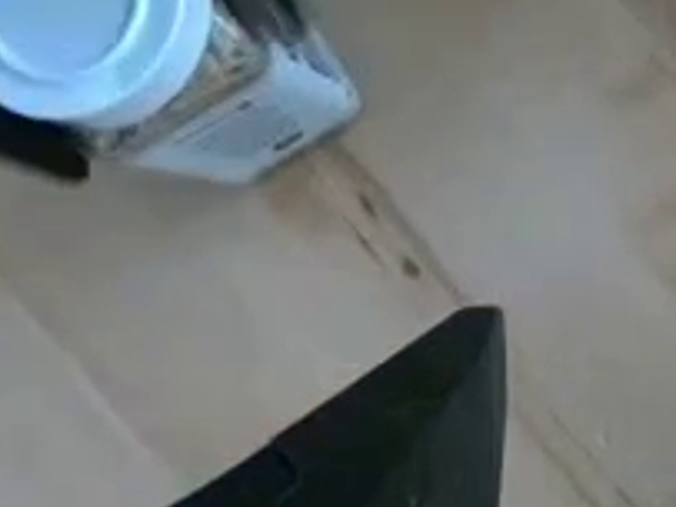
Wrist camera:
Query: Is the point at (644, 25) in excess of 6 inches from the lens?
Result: yes
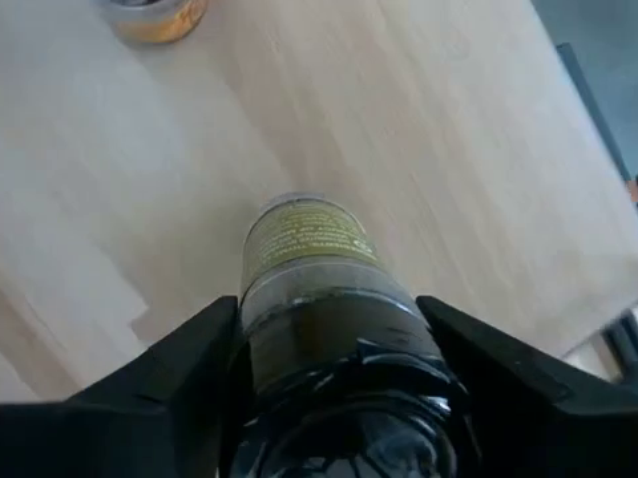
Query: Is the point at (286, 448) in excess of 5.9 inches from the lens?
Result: no
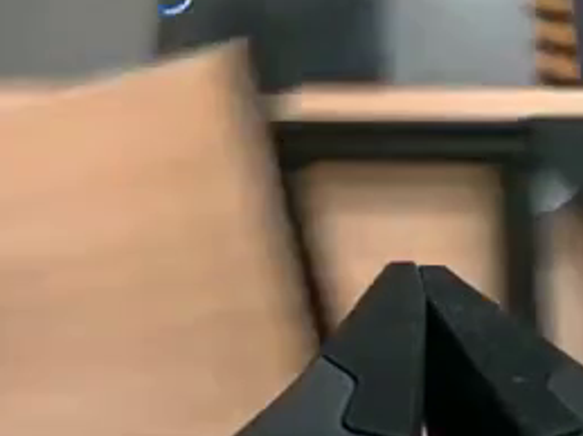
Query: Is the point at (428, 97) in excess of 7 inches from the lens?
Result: yes
